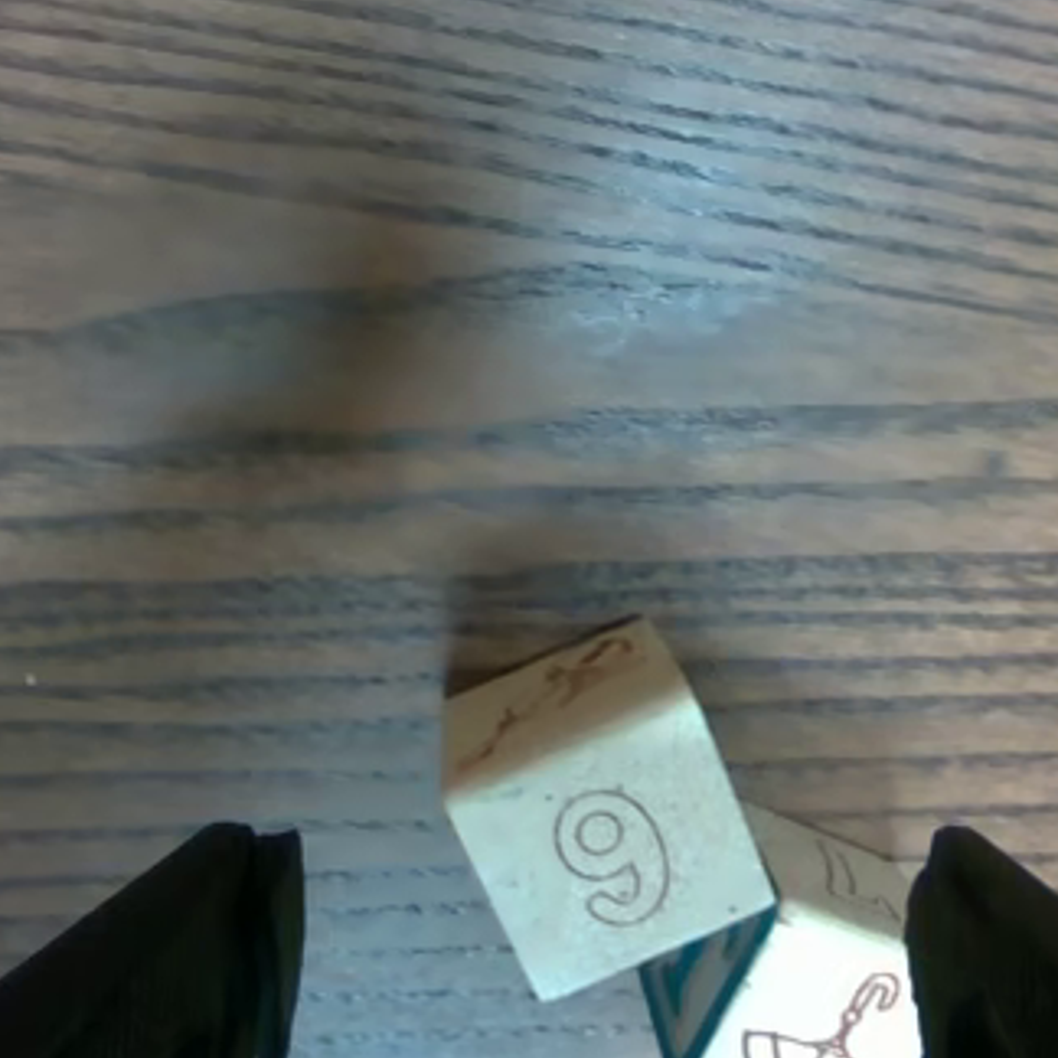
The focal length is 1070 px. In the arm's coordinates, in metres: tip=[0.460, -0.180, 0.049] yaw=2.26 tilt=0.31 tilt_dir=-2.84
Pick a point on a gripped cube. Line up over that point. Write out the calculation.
Gripped cube: pixel (589, 801)
Where the gripper would land: (535, 785)
Offset right in the image ≈ 0.006 m
Offset up in the image ≈ -0.002 m
Image right, in the arm's axes = (cos(yaw), sin(yaw)) = (cos(2.26), sin(2.26)) = (-0.636, 0.772)
Image up, in the arm's axes = (-sin(yaw), cos(yaw)) = (-0.772, -0.636)
Move = offset right * image right + offset up * image up = 0.006 * (-0.636, 0.772) + (-0.002) * (-0.772, -0.636) = (-0.002, 0.006) m
Goal = tip + move = (0.460, -0.180) + (-0.002, 0.006) = (0.458, -0.174) m
Distance to move = sqrt((-0.002)^2 + 0.006^2) = 0.006 m
Already lined up (within 0.02 m)? 0.006 < 0.02, so yes
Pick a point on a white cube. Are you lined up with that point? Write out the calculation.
White cube: pixel (785, 1020)
Where the gripper would land: (535, 785)
Offset right in the image ≈ 0.030 m
Offset up in the image ≈ -0.031 m
Image right, in the arm's axes = (cos(yaw), sin(yaw)) = (cos(2.26), sin(2.26)) = (-0.636, 0.772)
Image up, in the arm's axes = (-sin(yaw), cos(yaw)) = (-0.772, -0.636)
Move = offset right * image right + offset up * image up = 0.030 * (-0.636, 0.772) + (-0.031) * (-0.772, -0.636) = (0.005, 0.043) m
Goal = tip + move = (0.460, -0.180) + (0.005, 0.043) = (0.465, -0.137) m
Distance to move = sqrt(0.005^2 + 0.043^2) = 0.043 m
Lined up (within 0.02 m)? 0.043 >= 0.02, so no
